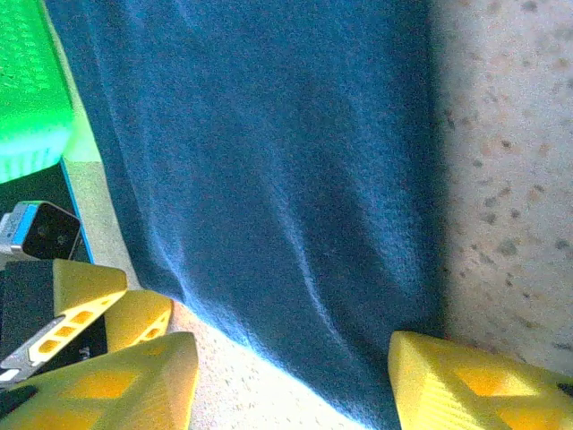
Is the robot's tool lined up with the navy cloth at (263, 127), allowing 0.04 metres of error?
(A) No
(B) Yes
(A)
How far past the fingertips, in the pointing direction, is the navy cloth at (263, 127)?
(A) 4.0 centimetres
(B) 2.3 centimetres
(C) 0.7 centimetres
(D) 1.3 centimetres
(A)
